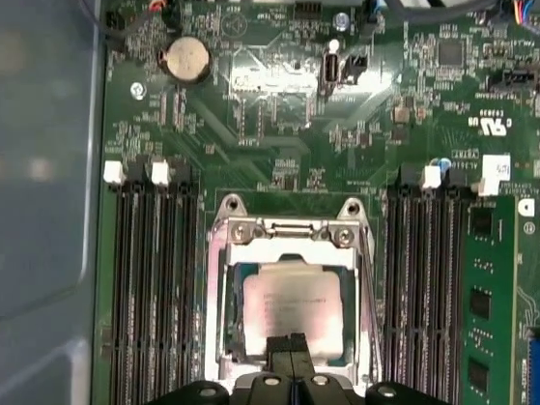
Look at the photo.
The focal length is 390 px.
### Does the gap between the lens and the spot near (282, 234) exceed 100 mm?
yes

### Find the depth of point (79, 399). Give it in millimetres. A rough figure will do. Leave out the unit.
173

### Is point (372, 222) more in the foreground than point (42, 342)?
no

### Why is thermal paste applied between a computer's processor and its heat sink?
Thermal paste fills tiny air gaps so that heat passes more efficiently from the processor to the heat sink.

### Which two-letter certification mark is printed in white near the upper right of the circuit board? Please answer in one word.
UL

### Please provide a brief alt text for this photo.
Gripper above a processor on a green motherboard

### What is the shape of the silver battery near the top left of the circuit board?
The silver battery is round, like a coin.

